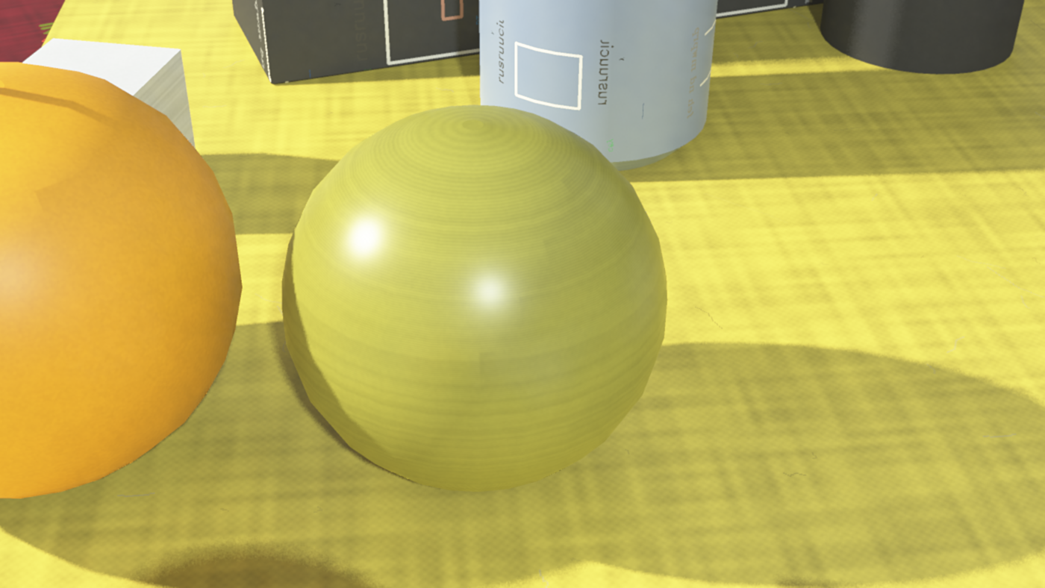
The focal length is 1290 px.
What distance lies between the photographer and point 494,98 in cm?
33.3

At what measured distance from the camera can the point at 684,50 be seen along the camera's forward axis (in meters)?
0.317

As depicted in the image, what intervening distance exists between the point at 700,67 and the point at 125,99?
0.159 metres

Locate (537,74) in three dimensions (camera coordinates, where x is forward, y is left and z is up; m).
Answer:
(0.317, -0.004, 0.054)

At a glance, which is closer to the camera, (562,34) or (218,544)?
(218,544)

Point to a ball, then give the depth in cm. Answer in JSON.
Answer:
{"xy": [474, 298], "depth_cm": 19.1}

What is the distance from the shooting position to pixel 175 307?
8.11 inches

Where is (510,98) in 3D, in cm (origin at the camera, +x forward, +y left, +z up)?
(32.7, 0.3, 5.0)

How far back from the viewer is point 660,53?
313 millimetres

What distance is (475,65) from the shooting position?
39.0 centimetres

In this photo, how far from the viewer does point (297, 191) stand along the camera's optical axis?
324 mm

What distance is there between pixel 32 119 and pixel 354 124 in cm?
16.0

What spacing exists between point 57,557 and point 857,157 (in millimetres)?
224

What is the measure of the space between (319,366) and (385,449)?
17 mm

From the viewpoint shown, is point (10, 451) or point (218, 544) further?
point (218, 544)

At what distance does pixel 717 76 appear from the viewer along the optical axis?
38.5cm

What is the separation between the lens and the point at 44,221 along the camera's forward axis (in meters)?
0.192

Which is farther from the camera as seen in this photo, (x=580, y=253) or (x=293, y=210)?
(x=293, y=210)
